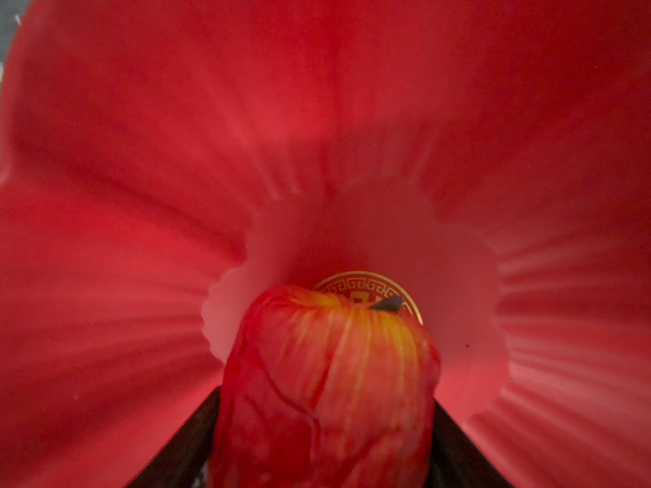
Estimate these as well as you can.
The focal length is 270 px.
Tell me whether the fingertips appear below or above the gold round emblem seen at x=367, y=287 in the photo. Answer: Below.
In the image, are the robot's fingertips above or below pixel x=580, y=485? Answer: Above.
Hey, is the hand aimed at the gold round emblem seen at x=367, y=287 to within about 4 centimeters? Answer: Yes.
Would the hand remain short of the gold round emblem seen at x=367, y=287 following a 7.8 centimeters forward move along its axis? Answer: No.
